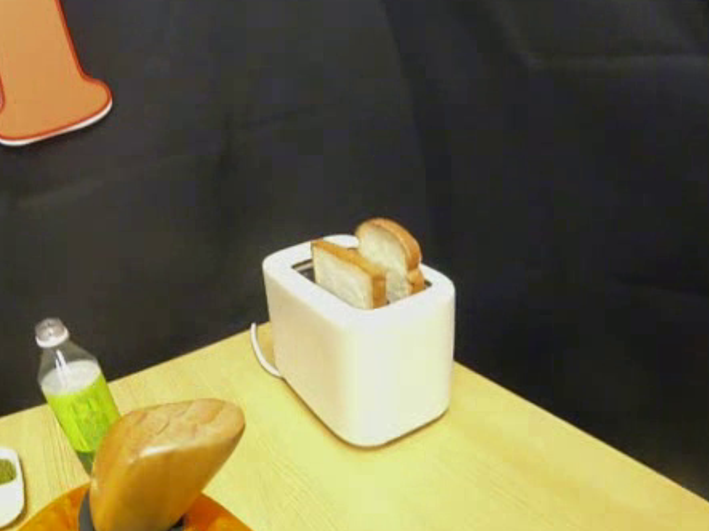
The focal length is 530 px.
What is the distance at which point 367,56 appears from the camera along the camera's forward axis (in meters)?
0.769

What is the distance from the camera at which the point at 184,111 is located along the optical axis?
0.623 meters

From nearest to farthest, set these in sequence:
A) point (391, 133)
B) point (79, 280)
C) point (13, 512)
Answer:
1. point (13, 512)
2. point (79, 280)
3. point (391, 133)

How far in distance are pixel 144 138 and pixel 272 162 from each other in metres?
0.191

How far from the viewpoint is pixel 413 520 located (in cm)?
38.4

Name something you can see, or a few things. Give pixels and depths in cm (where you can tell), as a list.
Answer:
- table [535,519]
- wooden spoon [160,469]: 9.7 cm
- bottle [76,399]: 39.2 cm
- white toaster [359,341]: 41.4 cm

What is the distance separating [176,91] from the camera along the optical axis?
0.609m

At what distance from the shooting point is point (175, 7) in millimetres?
576

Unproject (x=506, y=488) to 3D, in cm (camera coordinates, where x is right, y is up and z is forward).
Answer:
(15.7, -20.9, 40.2)

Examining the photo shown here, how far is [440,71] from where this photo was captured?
75.1 cm

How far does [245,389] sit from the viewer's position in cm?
59.6

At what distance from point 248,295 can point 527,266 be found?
1.453 ft

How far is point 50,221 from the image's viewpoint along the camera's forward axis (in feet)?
1.824

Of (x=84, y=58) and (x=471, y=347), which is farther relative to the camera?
(x=471, y=347)

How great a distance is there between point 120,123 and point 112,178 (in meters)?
0.082

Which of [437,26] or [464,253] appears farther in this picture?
[464,253]

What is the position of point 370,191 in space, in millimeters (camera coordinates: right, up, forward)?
(30, 133, 832)

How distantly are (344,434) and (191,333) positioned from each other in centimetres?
35.8
